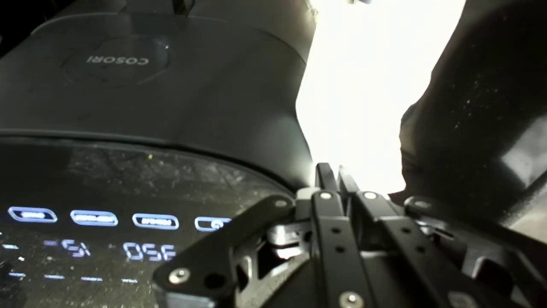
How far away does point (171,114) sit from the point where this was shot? 15.1 centimeters
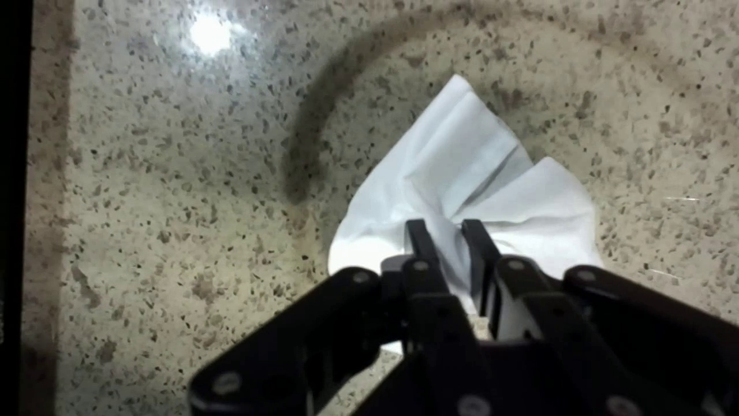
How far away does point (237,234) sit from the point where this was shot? 20.0 centimeters
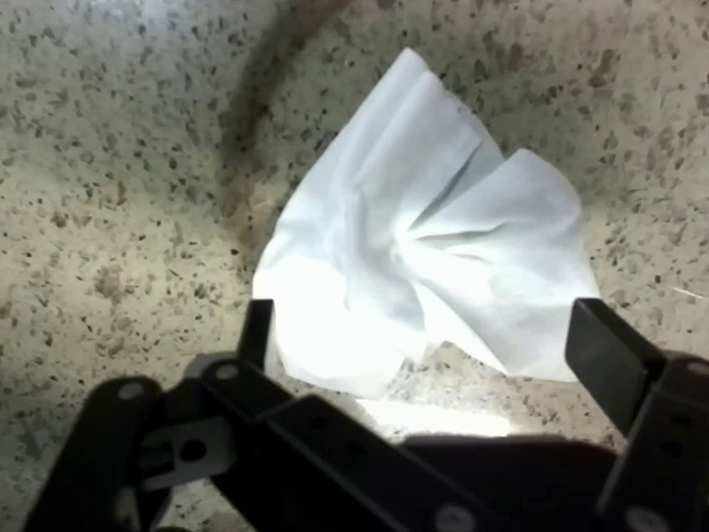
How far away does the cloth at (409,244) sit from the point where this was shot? 19.2 centimeters
